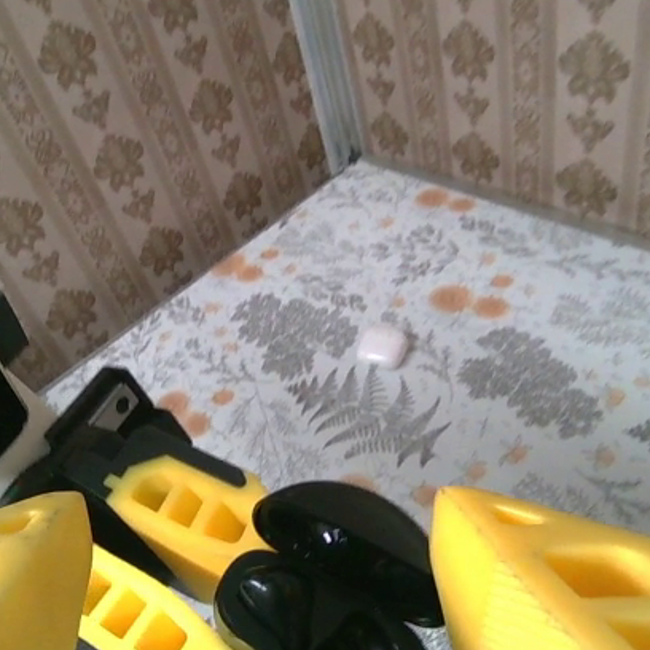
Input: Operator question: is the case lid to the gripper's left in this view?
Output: nope
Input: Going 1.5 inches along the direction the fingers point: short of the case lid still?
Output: nope
